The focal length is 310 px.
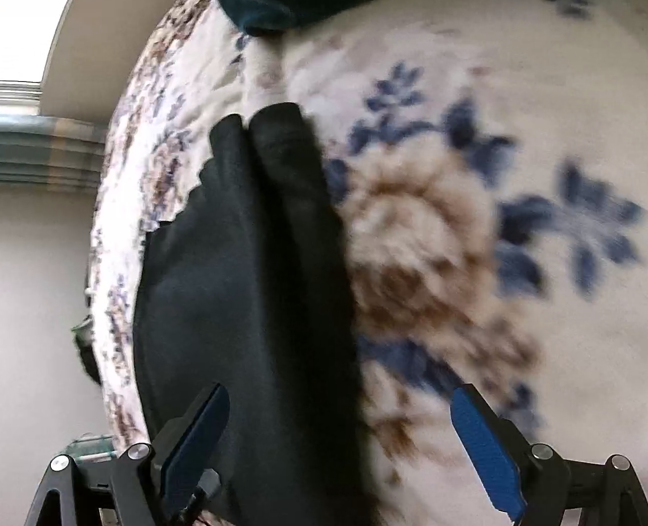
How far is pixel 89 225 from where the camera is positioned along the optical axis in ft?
5.56

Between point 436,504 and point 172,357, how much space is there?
0.809 feet

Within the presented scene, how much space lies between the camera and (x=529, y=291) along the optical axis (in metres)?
0.10

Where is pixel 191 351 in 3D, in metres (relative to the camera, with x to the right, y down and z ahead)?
(-0.112, 0.071, 0.234)

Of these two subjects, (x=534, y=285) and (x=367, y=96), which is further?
(x=367, y=96)

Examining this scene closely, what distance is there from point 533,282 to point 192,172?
312 mm

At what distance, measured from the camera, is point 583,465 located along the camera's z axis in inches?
1.96

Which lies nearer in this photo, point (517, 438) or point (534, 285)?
point (517, 438)

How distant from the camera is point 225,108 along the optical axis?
259 millimetres

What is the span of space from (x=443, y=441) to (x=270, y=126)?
0.21 meters

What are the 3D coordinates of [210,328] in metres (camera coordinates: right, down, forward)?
(-0.085, 0.047, 0.217)

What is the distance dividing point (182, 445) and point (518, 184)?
15.3 cm

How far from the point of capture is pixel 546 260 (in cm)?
9.9

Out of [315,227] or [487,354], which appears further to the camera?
[315,227]

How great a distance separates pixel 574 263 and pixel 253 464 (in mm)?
205

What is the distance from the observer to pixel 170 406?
255 millimetres

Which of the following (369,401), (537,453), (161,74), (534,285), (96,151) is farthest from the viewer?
(96,151)

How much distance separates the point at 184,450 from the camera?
6.8 centimetres

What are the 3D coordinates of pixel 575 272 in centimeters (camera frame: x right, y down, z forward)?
(9.7, 0.0, 9.1)

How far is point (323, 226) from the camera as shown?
16.7cm

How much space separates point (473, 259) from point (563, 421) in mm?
80

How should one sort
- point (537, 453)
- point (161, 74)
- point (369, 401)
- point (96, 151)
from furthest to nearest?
point (96, 151) > point (161, 74) > point (369, 401) > point (537, 453)

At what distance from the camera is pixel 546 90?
0.323 feet
